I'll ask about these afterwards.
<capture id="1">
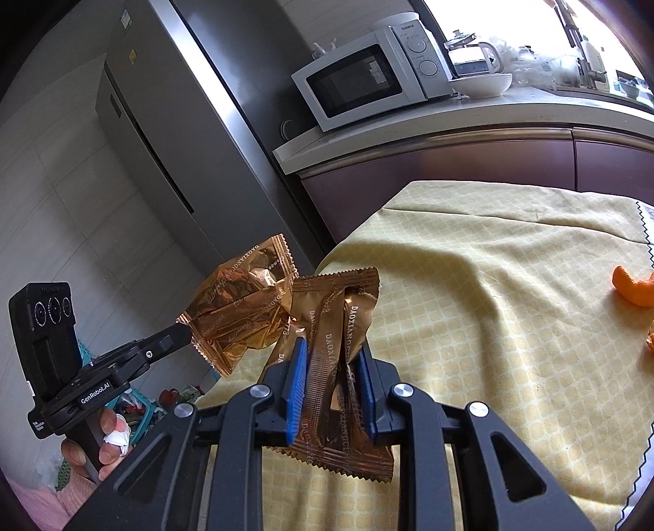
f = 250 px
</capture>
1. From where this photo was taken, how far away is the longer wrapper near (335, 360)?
About 10.6 centimetres from the camera.
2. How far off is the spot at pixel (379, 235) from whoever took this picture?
About 27.8 centimetres.
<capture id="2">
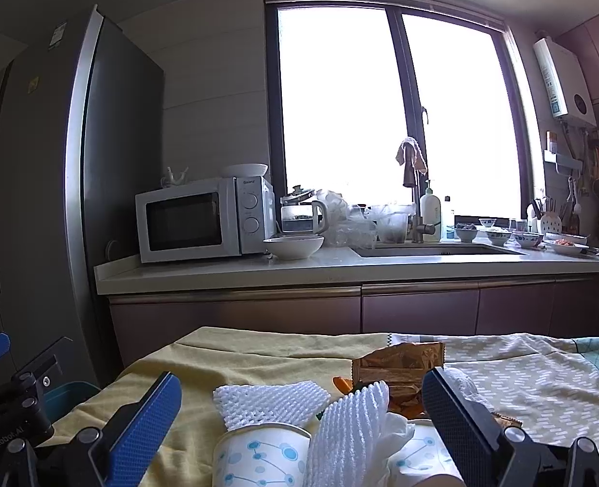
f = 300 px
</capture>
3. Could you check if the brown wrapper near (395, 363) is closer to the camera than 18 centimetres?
No.
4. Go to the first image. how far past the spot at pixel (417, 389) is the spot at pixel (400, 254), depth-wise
My estimate is 16.1 centimetres.
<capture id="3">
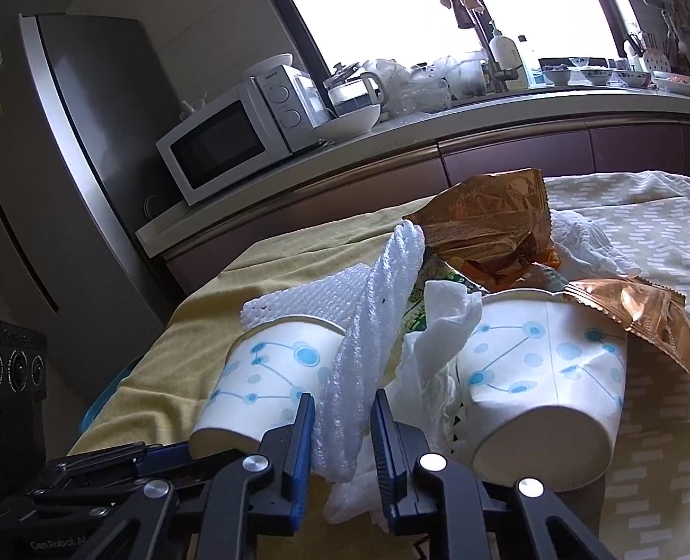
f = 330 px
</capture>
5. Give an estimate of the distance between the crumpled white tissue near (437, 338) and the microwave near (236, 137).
85.3 centimetres or so.
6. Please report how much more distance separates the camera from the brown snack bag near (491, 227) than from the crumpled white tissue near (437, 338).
The brown snack bag near (491, 227) is farther by 9.0 centimetres.
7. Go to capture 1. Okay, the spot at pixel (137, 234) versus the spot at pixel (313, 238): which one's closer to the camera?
The nearer one is the spot at pixel (313, 238).
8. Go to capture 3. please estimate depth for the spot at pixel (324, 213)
66.2 centimetres.
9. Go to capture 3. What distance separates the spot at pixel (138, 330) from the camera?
About 79.0 centimetres.
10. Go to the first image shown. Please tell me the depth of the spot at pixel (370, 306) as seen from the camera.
It's 12.0 centimetres away.
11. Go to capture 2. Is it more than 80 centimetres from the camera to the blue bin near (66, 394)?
No.
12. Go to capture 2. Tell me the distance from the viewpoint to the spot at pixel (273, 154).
Around 132.9 centimetres.
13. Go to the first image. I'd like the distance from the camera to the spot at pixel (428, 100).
Around 54.1 centimetres.
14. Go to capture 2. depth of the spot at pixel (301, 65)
That's 132.4 centimetres.
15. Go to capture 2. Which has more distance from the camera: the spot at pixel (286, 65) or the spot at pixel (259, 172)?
The spot at pixel (286, 65) is deeper.
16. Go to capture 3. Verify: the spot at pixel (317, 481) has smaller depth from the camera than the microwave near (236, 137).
Yes.
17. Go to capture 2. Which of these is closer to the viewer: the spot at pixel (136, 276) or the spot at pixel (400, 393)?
The spot at pixel (400, 393) is closer to the camera.
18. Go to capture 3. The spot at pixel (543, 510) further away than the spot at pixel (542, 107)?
No.
